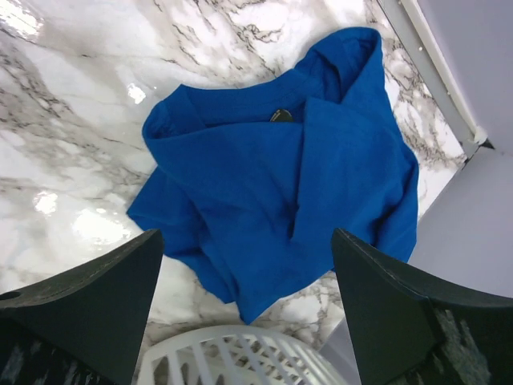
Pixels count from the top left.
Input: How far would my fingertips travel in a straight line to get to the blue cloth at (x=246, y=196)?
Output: Roughly 75 millimeters
